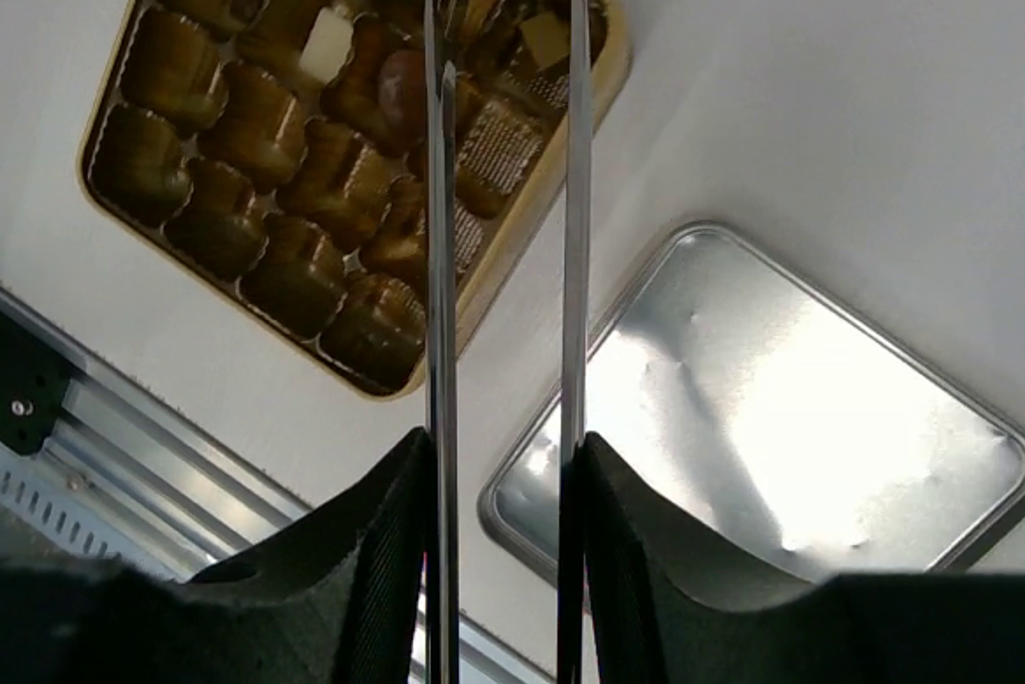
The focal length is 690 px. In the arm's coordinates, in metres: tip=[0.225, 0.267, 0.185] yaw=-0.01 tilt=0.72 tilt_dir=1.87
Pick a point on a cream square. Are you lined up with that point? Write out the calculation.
Cream square: pixel (324, 43)
Going straight down, the gripper lands at: (609, 332)
Error right in the picture ≈ -0.120 m
Error up in the picture ≈ 0.123 m
Picture right, in the arm's axes = (cos(yaw), sin(yaw)) = (cos(-0.01), sin(-0.01)) = (1.000, -0.010)
Picture up, in the arm's axes = (-sin(yaw), cos(yaw)) = (0.010, 1.000)
Move = error right × picture right + error up × picture up = -0.120 × (1.000, -0.010) + 0.123 × (0.010, 1.000) = (-0.119, 0.124) m
New position = tip + move = (0.225, 0.267) + (-0.119, 0.124) = (0.106, 0.391) m
Distance to move = √((-0.119)² + 0.124²) = 0.172 m
Lined up (within 0.02 m)? 0.172 ≥ 0.02, so no
